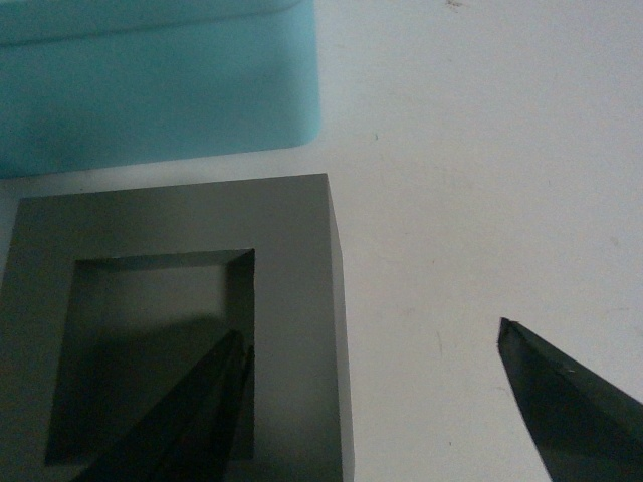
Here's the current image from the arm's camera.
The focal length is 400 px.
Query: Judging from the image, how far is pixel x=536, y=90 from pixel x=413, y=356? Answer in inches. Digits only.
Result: 6.0
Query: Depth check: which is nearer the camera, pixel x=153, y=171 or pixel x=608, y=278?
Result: pixel x=608, y=278
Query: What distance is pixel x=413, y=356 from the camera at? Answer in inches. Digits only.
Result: 6.9
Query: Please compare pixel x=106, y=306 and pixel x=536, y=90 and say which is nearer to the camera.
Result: pixel x=106, y=306
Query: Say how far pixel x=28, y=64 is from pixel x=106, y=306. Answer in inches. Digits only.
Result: 3.4
